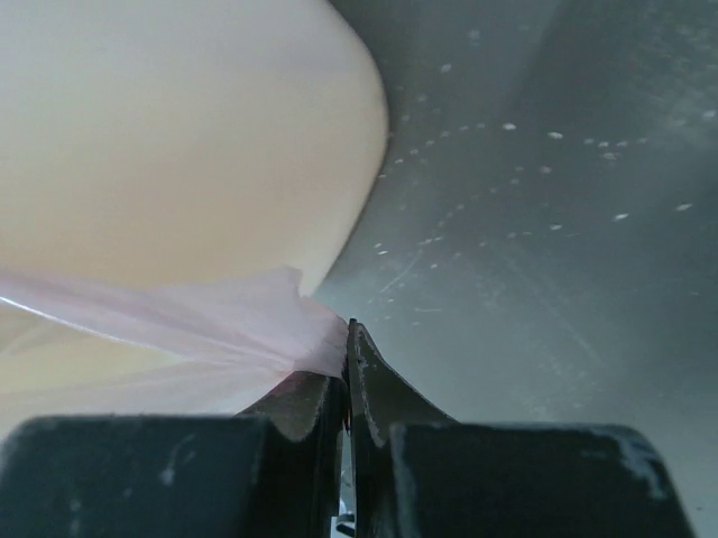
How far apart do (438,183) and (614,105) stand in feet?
0.229

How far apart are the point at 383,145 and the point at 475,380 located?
0.386 ft

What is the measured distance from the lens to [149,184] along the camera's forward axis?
156 mm

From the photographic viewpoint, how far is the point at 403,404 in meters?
0.082

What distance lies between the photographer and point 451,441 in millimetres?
33

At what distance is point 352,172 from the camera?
0.191 m

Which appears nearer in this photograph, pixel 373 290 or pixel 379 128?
pixel 379 128

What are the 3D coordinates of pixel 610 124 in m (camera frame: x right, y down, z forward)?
(0.070, -0.041, 0.120)

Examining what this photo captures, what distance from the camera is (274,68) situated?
15.5 cm

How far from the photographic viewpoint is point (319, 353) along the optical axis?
113mm

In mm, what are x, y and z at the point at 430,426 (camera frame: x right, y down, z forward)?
(5, 12, 34)

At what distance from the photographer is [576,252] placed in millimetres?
144

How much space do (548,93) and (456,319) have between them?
105 mm

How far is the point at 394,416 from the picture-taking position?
0.248 feet

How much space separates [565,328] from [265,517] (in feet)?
0.498

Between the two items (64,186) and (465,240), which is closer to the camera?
(64,186)

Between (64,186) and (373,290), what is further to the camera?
(373,290)
